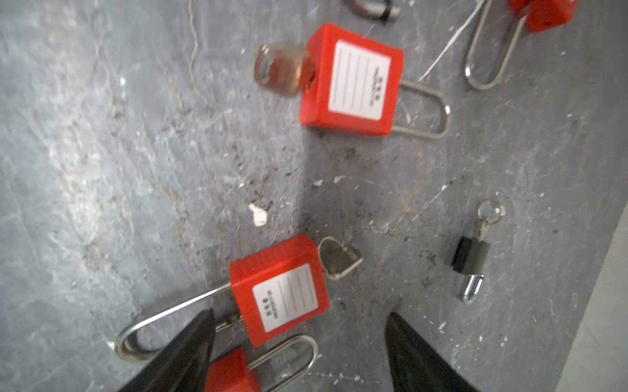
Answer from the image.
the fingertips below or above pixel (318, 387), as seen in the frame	above
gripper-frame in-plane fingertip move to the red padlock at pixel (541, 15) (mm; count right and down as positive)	[169, -123]
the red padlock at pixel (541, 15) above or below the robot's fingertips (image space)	above
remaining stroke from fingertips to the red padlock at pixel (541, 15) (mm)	125
